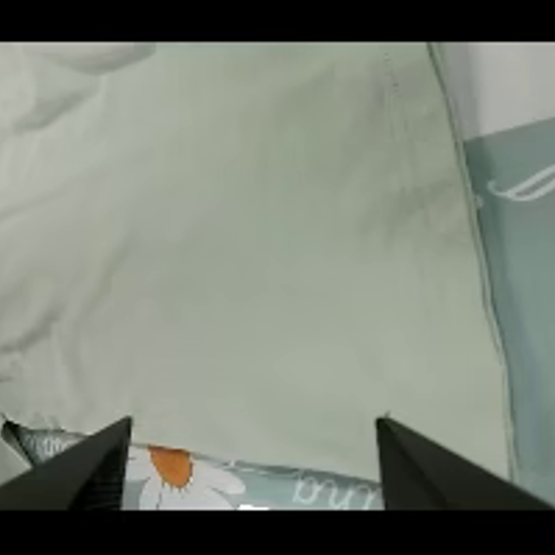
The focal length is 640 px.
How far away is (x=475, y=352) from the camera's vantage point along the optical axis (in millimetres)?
237

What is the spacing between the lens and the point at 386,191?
0.24 meters

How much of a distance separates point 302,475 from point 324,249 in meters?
0.11

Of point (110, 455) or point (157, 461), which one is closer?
point (110, 455)

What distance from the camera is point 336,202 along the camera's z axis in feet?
0.85

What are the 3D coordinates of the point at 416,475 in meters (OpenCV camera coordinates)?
(0.035, 0.050, 0.162)

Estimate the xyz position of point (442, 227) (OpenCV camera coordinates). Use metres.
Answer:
(0.059, -0.018, 0.234)

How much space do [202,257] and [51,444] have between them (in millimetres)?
235

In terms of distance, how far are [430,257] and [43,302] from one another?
0.28 m

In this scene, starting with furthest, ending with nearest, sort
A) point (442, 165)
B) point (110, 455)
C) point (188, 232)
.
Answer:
1. point (188, 232)
2. point (442, 165)
3. point (110, 455)

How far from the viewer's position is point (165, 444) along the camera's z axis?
361mm

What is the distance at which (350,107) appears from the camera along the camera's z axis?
0.25 metres

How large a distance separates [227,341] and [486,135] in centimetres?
15.6

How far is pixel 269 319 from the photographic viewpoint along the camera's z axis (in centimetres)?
29.6

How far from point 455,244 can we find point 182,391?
0.18 meters

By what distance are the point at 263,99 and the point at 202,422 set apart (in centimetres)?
17.0

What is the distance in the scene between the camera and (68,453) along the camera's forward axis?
0.16 m

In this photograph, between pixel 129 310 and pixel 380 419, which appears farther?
pixel 129 310

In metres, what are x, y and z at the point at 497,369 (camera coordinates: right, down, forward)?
(0.079, 0.033, 0.233)

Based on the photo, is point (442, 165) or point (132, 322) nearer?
point (442, 165)

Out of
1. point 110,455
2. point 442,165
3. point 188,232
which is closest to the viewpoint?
point 110,455

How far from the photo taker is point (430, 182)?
23.3cm

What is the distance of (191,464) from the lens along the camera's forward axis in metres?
0.35
